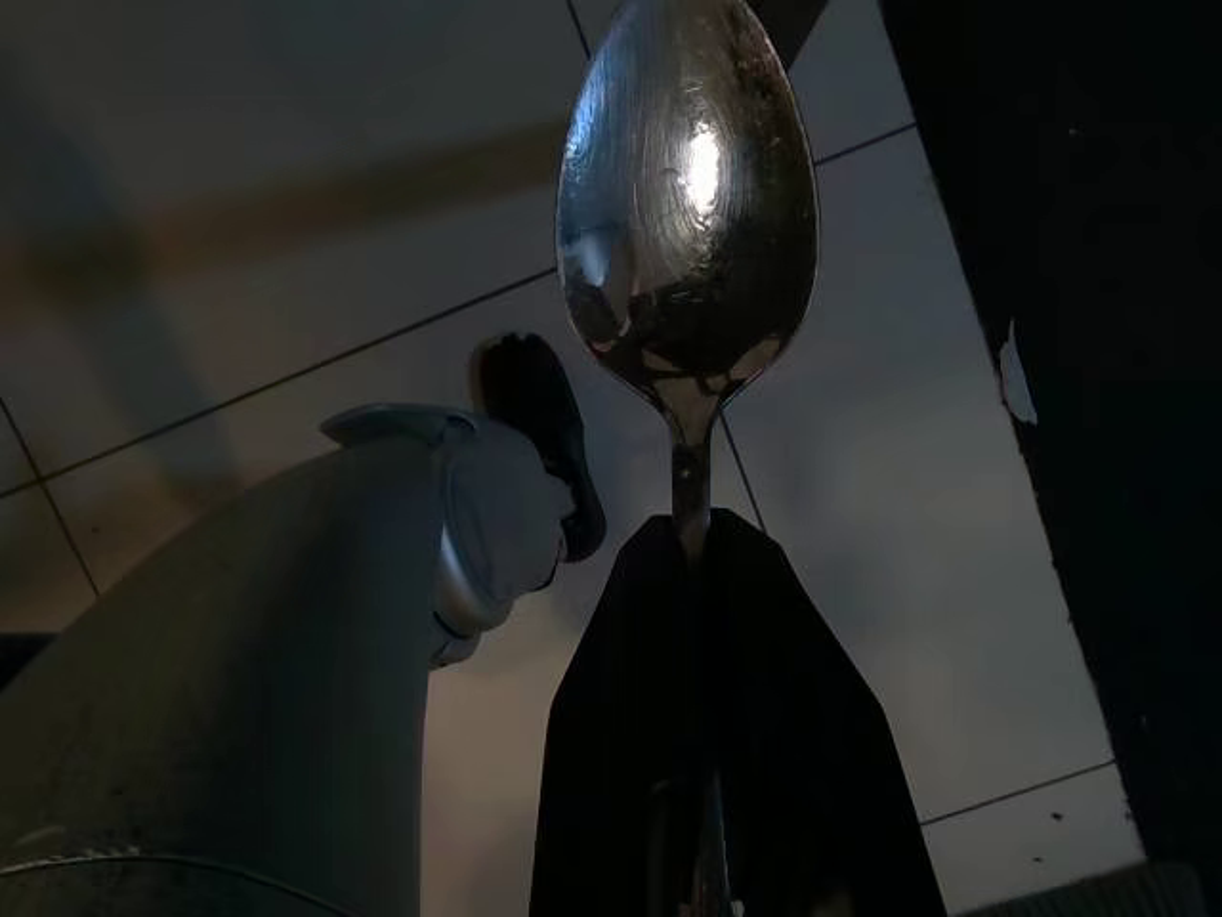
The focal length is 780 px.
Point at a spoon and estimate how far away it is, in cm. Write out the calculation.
Pixel: (690, 190)
Endpoints: (564, 282), (810, 282)
Size in pixels = 810 - 564 = 246 px
True size ~ 3.6 cm
Depth = focal length * true size / size in pixels = 780 * 3.6 / 246 = 11.4 cm
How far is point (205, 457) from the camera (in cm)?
65.9
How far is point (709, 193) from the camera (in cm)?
10.6
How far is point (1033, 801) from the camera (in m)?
0.666
